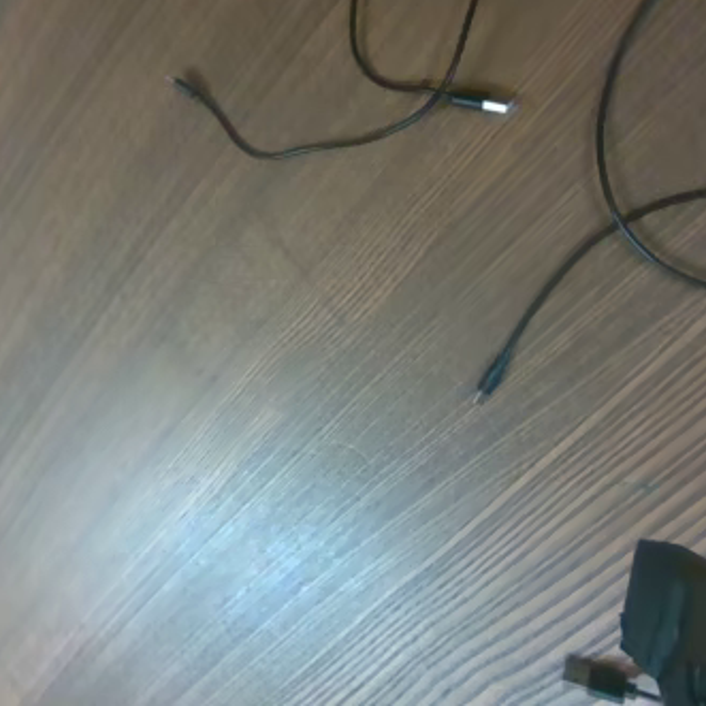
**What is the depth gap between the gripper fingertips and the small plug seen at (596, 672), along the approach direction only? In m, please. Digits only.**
0.173

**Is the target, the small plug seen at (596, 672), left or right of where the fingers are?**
right

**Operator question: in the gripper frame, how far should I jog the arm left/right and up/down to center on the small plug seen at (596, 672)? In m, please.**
0.144 right and 0.237 down

